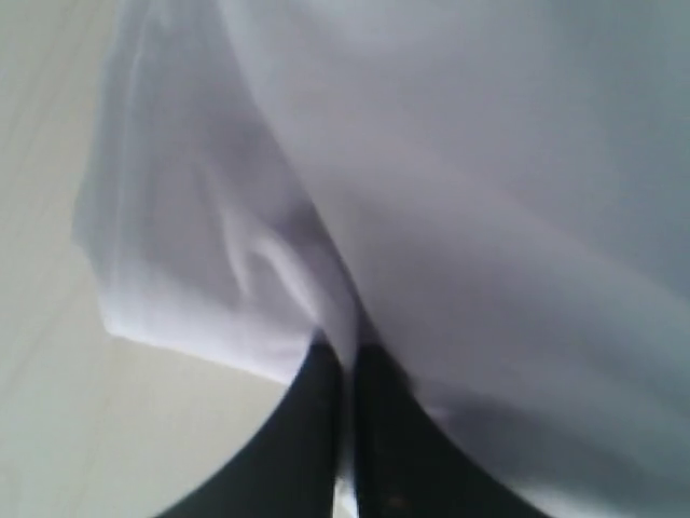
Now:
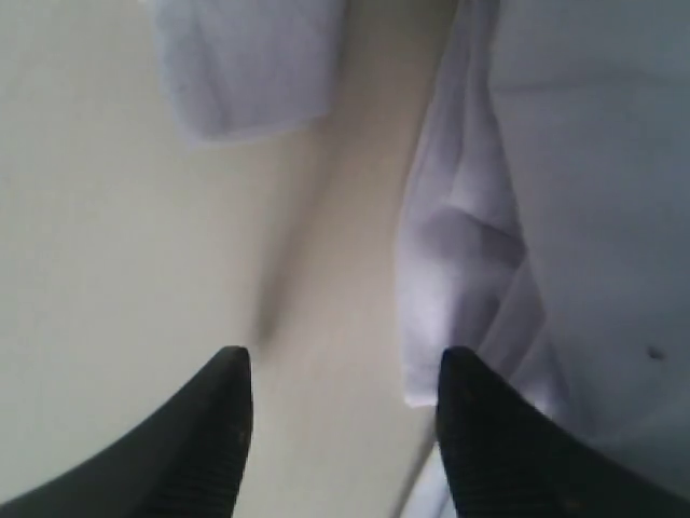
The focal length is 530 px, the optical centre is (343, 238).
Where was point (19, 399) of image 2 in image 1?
[211, 295]
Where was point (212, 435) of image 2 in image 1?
on the gripper
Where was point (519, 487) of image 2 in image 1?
on the gripper
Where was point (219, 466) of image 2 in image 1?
on the gripper
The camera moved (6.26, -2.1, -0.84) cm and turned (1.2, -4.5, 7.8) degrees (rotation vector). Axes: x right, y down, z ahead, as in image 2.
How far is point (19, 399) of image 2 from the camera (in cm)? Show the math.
Match in image 1: (211, 295)
Lens distortion: small
Corrected for the turn = (211, 295) rotated by (-1.2, 4.5, -7.8) degrees = (264, 320)
Disparity in x = 264 - 19 = 245 px
Pixels from centre = 264 - 343 = -79 px
Depth = (focal length * move right - pixels from centre * move ahead) / disparity = (530 * 6.26 - (-79) * (-0.84)) / 245 = (3317.8 - 66.36) / 245 = 3251.44 / 245 = 13.3 cm
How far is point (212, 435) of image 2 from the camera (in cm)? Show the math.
Match in image 1: it moves with the camera, so can't triangulate
Depth by eye ≈ 8.9 cm
